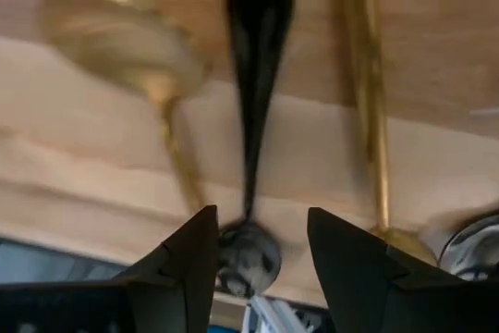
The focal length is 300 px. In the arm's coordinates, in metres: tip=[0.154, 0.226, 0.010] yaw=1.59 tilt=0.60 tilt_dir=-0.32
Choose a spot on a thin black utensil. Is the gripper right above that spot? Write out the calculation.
Thin black utensil: pixel (260, 18)
Going straight down, the gripper lands at: (278, 178)
Gap right in the picture ~ -0.011 m
Gap up in the picture ~ 0.062 m
Picture right, in the arm's axes = (cos(yaw), sin(yaw)) = (cos(1.59), sin(1.59)) = (-0.019, 1.000)
Picture up, in the arm's axes = (-sin(yaw), cos(yaw)) = (-1.000, -0.019)
Move = gap right * picture right + gap up * picture up = -0.011 * (-0.019, 1.000) + 0.062 * (-1.000, -0.019) = (-0.062, -0.012) m
Target = tip + move = (0.154, 0.226) + (-0.062, -0.012) = (0.092, 0.214) m
Length of the move = sqrt((-0.062)**2 + (-0.012)**2) = 0.063 m
Lined up (within 0.02 m)? 0.063 >= 0.02, so no
